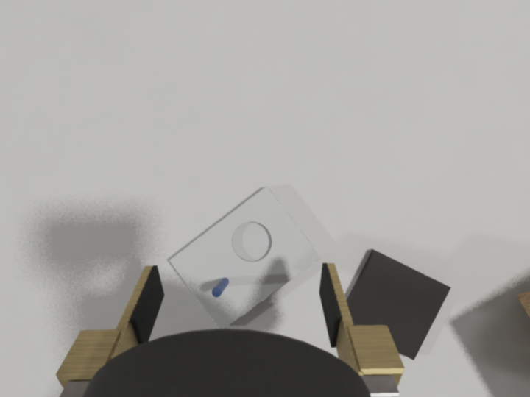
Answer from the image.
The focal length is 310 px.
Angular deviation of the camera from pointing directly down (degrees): 4
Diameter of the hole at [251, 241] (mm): 24
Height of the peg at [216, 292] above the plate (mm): 21
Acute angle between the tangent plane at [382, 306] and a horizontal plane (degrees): 0
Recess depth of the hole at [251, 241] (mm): 4
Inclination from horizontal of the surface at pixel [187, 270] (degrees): 0
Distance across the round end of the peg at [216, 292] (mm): 5
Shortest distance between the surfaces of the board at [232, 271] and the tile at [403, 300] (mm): 26
